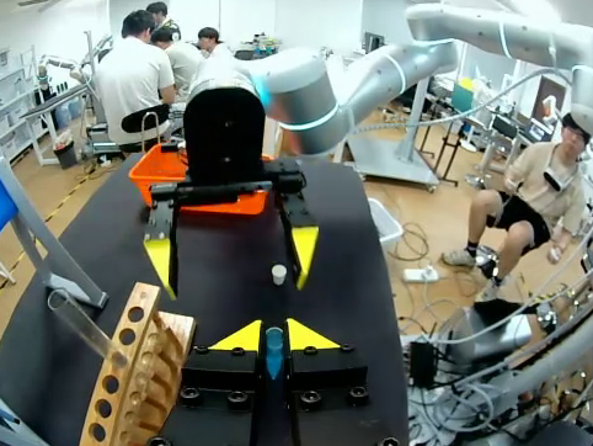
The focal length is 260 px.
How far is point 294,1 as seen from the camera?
138.07 inches

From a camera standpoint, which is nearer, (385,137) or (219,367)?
(219,367)

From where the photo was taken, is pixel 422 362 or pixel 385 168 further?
pixel 385 168

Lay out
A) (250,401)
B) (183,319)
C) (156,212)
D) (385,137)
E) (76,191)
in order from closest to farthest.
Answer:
(250,401), (156,212), (183,319), (76,191), (385,137)

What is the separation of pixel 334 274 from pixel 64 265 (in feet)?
1.400

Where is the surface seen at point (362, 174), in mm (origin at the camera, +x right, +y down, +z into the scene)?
(545, -397, 2084)

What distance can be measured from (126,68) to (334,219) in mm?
1393

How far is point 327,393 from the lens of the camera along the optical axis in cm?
7.2

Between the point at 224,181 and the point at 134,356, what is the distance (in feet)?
0.680

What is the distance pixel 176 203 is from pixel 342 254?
0.331 metres

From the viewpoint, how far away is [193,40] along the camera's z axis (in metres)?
3.919

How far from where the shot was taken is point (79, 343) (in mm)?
264

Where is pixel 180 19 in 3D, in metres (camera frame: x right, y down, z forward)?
(-2.159, -4.041, 3.585)

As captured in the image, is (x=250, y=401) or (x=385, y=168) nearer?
(x=250, y=401)

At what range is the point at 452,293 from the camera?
4.372ft

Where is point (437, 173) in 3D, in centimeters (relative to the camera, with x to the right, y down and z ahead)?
(149.0, -51.8, 243.6)

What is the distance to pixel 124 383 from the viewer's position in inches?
7.25

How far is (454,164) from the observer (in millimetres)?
2755

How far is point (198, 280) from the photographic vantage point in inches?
15.46

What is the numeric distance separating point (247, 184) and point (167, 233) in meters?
0.084

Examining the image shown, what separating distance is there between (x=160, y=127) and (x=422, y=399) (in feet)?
6.337

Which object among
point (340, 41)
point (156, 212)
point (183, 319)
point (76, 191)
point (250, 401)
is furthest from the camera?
point (340, 41)

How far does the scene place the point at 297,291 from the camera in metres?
0.400
